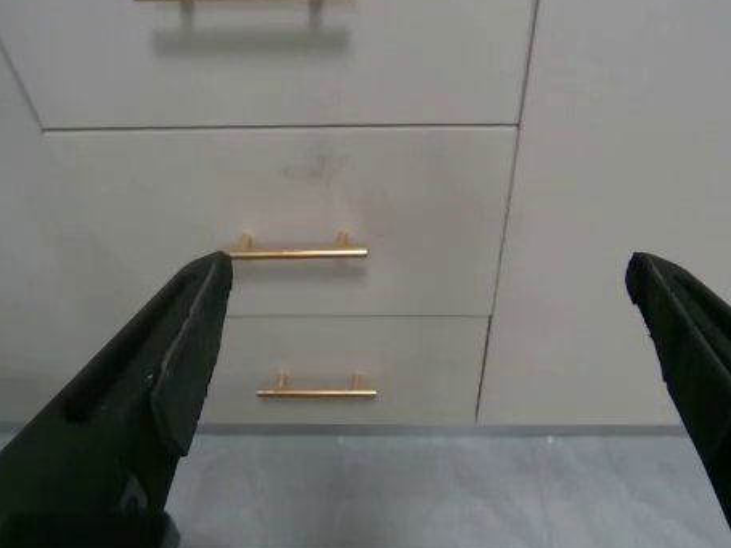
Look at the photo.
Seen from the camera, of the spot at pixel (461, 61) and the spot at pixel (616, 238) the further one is the spot at pixel (616, 238).
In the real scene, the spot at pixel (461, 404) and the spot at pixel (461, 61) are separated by 45.8 centimeters, point to point.
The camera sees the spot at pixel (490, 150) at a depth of 42.7 centimeters.
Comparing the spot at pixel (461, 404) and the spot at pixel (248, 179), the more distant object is the spot at pixel (461, 404).
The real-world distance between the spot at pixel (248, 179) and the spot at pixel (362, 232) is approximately 11.2 centimeters.
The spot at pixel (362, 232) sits 49.6 centimeters from the camera.
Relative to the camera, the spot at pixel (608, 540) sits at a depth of 66.7 centimeters.
